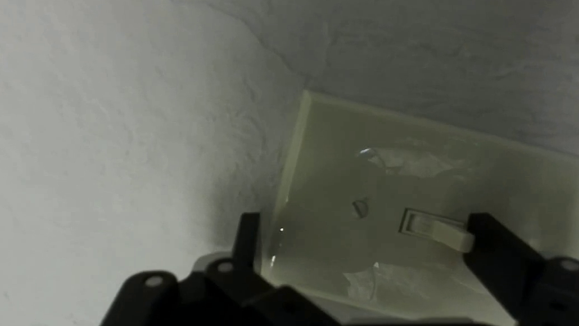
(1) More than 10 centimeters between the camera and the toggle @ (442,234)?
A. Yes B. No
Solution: A
